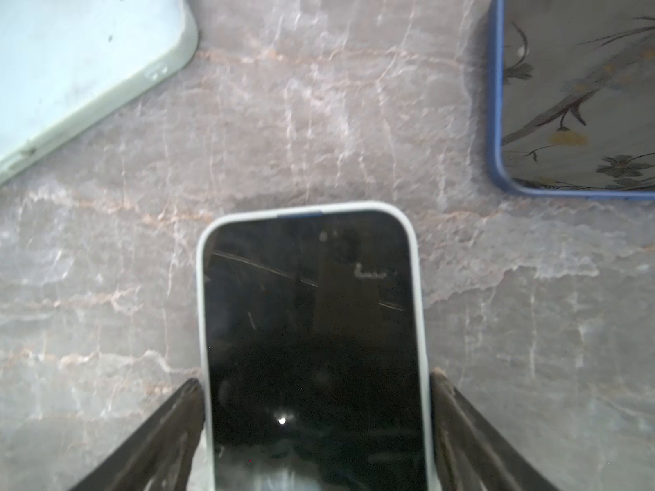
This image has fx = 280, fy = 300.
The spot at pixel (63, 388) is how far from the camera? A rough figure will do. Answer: 11 cm
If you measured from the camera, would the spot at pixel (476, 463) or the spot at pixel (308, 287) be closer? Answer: the spot at pixel (476, 463)
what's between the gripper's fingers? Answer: a phone-like thing with a glossy black face and a pale rim
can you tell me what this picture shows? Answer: a close view of a dark-faced, phone-like object between two black gripper fingers, with a pale blue-green item at the top left and a blue-edged item with a shiny, reflective face at the top right.
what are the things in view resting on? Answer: they're lying on a grey marble-look surface with pale veins.
